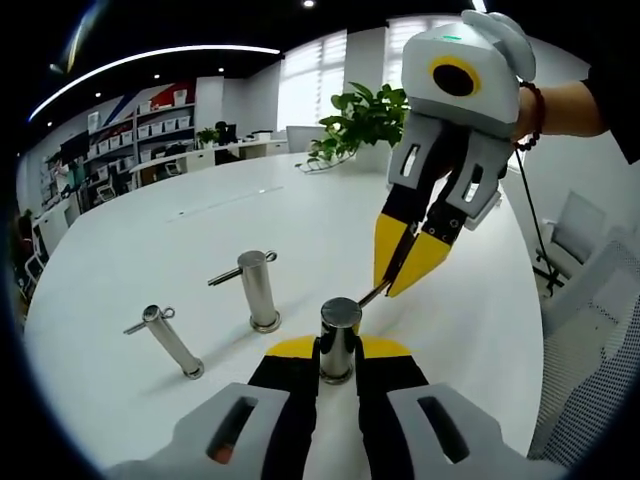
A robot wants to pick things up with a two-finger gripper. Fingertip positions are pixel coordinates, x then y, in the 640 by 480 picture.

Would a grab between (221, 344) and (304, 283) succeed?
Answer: No

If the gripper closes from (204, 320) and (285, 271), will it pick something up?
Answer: Yes

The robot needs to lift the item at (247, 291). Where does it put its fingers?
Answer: [[203, 313], [295, 280]]

